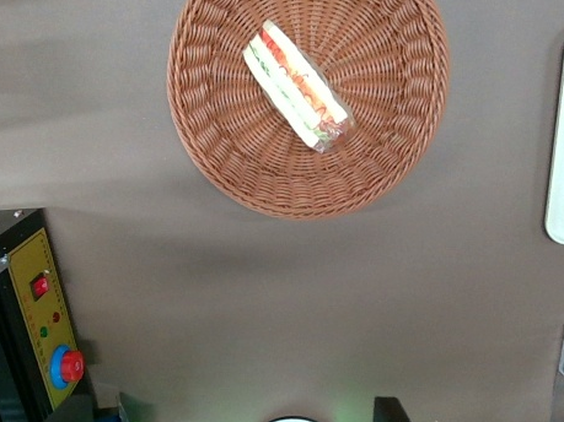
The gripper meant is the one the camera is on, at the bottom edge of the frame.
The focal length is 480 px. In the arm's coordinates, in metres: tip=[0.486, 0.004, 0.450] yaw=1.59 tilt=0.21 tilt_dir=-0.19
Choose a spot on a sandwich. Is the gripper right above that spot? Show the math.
Sandwich: pixel (296, 87)
Spot straight below the gripper: (275, 161)
Offset right in the image: about 0.024 m
Offset up in the image: about 0.088 m
Image right, in the arm's axes = (cos(yaw), sin(yaw)) = (cos(1.59), sin(1.59)) = (-0.019, 1.000)
Image up, in the arm's axes = (-sin(yaw), cos(yaw)) = (-1.000, -0.019)
Move = offset right * image right + offset up * image up = 0.024 * (-0.019, 1.000) + 0.088 * (-1.000, -0.019) = (-0.088, 0.022) m
Target = tip + move = (0.486, 0.004) + (-0.088, 0.022) = (0.398, 0.026) m
Length of the move = sqrt((-0.088)^2 + 0.022^2) = 0.091 m
Lined up (within 0.02 m)? 0.091 >= 0.02, so no
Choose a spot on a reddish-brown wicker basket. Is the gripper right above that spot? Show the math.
Reddish-brown wicker basket: pixel (234, 160)
Spot straight below the gripper: (275, 161)
Offset right in the image: about -0.049 m
Offset up in the image: about 0.004 m
Image right, in the arm's axes = (cos(yaw), sin(yaw)) = (cos(1.59), sin(1.59)) = (-0.019, 1.000)
Image up, in the arm's axes = (-sin(yaw), cos(yaw)) = (-1.000, -0.019)
Move = offset right * image right + offset up * image up = -0.049 * (-0.019, 1.000) + 0.004 * (-1.000, -0.019) = (-0.003, -0.049) m
Target = tip + move = (0.486, 0.004) + (-0.003, -0.049) = (0.483, -0.045) m
Length of the move = sqrt((-0.003)^2 + (-0.049)^2) = 0.049 m
Lined up (within 0.02 m)? 0.049 >= 0.02, so no
